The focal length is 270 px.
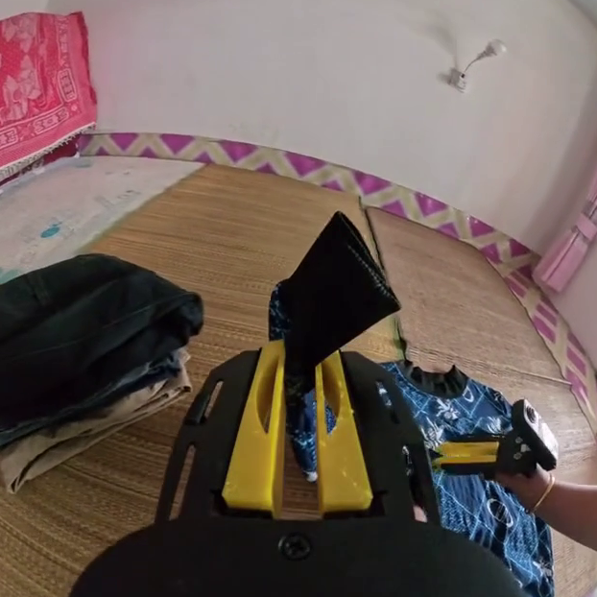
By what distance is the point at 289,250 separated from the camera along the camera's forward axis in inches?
33.60

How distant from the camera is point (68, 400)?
266mm

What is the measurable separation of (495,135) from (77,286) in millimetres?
1897

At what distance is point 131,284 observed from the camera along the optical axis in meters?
0.354

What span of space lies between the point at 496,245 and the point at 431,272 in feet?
3.220

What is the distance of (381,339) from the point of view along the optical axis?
0.636 metres

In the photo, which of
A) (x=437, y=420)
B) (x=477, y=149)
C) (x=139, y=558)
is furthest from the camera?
(x=477, y=149)

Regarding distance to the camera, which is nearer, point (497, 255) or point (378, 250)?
point (378, 250)

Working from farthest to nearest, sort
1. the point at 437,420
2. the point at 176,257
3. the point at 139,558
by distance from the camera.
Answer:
the point at 176,257 > the point at 437,420 > the point at 139,558

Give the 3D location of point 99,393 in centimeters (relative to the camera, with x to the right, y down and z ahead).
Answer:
(-27.3, 11.8, 29.3)

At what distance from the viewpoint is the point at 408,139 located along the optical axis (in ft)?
4.199

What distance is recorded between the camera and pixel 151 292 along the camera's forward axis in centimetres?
35.5

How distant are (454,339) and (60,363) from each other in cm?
90.3

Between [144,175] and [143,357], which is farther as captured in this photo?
[144,175]

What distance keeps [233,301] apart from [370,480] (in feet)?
1.910

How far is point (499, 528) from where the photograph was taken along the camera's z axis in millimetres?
290

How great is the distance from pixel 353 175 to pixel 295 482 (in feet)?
4.923

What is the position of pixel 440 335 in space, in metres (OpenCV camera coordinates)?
(0.415, 0.098, 0.722)

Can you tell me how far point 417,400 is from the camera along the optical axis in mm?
505

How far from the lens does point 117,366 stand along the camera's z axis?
0.308 meters

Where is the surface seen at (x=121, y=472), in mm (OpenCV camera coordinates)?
(-258, 238, 283)

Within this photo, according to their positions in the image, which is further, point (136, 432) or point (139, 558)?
point (136, 432)

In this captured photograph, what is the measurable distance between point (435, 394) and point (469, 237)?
145.0cm
